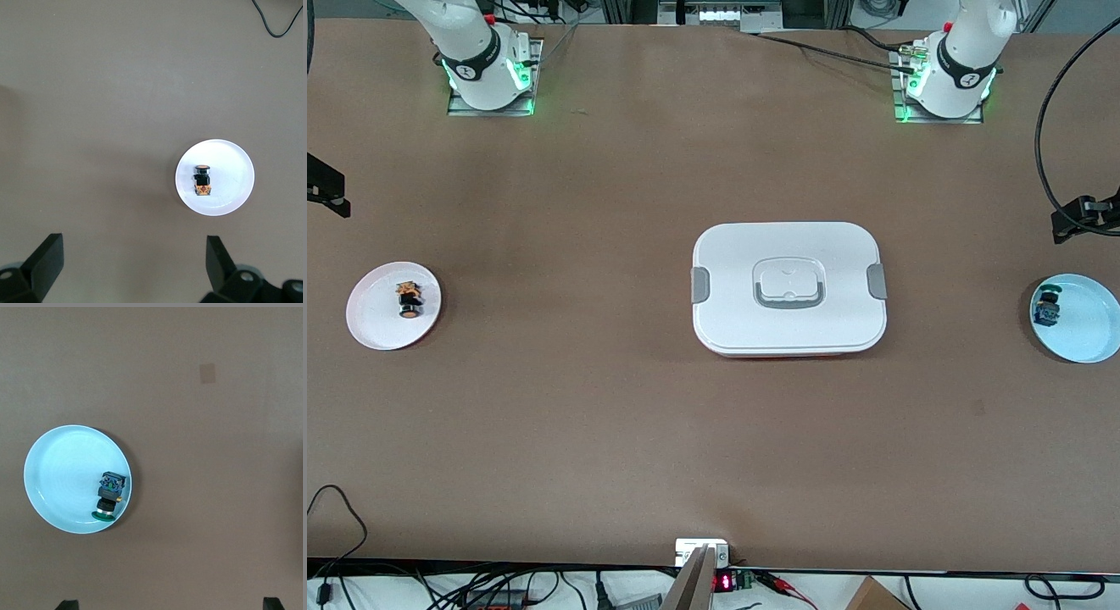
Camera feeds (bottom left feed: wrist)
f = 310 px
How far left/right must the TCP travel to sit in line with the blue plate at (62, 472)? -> Left by 21.3 cm
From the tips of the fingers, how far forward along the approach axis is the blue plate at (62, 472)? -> ~37.2 cm
